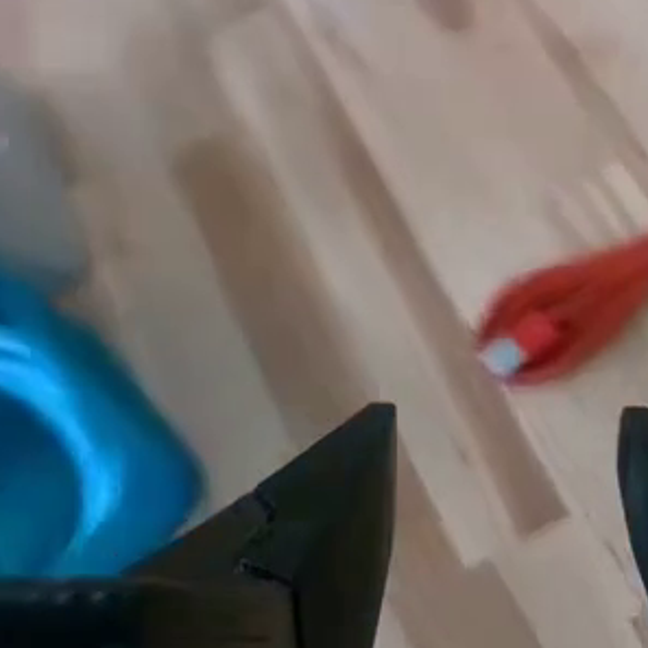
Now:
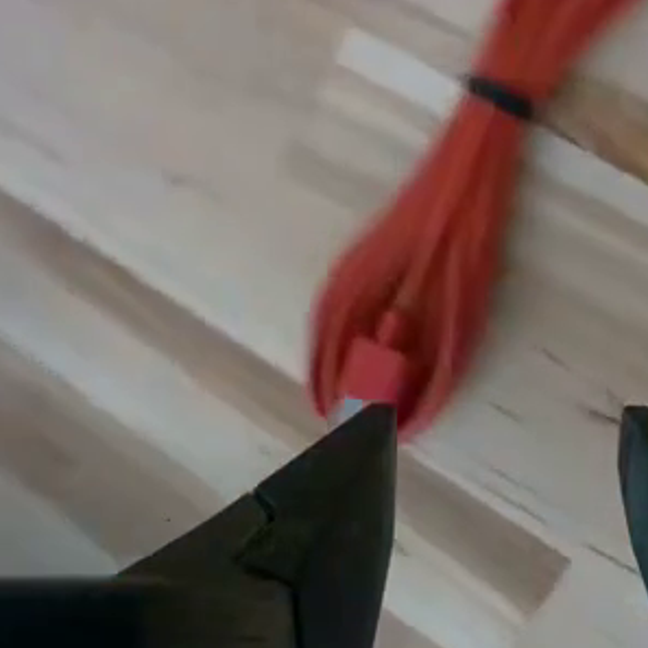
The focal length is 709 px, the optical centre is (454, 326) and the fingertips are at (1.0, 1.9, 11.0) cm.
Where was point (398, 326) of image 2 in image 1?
[559, 318]
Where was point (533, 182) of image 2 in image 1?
out of view
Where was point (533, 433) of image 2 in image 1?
[592, 424]
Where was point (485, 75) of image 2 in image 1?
out of view
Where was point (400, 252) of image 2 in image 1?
[583, 282]
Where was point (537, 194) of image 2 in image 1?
out of view
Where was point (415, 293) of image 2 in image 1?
[577, 308]
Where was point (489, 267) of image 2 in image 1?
[624, 320]
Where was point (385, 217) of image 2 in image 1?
[584, 260]
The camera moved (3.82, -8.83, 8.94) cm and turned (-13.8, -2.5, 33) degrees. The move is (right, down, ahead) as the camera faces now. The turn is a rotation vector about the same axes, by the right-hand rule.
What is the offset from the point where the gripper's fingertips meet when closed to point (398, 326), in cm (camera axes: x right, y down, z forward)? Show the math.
Match in image 1: (559, 318)
Lens distortion: small
Corrected for the turn = (559, 318) rotated by (13.8, 2.5, -33) degrees = (522, 83)
Parallax in y = 83 - 326 = -243 px
Pixels from centre = 83 - 326 = -243 px
Depth = (focal length × move down - pixels from centre × move ahead) / parallax = (709 × (-8.83) - (-243) × 8.94) / (-243) = (-6260.47 - (-2172.42)) / (-243) = -4088.05 / (-243) = 16.8 cm
Right of the camera = (x - centre x) × depth / focal length = (398 - 454) × 16.8 / 709 = -1.3 cm
Down from the camera = (y - centre y) × depth / focal length = (326 - 326) × 16.8 / 709 = 0.0 cm
From the fingertips = (right, down, depth) - fingertips = (-1.3, 0.0, 16.8) - (1.0, 1.9, 11.0) = (-2.3, -1.9, 5.8) cm
If I closed now, would that point be between the fingertips? no
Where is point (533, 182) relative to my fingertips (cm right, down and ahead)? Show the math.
Match in image 1: out of view, so can't triangulate
Estimated depth ≈ 16.8 cm
Right of the camera = (x - centre x) × depth / focal length = (533 - 454) × 16.8 / 709 = 1.9 cm
Down from the camera = (y - centre y) × depth / focal length = (182 - 326) × 16.8 / 709 = -3.4 cm
From the fingertips = (right, down, depth) - fingertips = (1.9, -3.4, 16.8) - (1.0, 1.9, 11.0) = (0.9, -5.3, 5.8) cm
If I closed now, would that point be between the fingertips? no
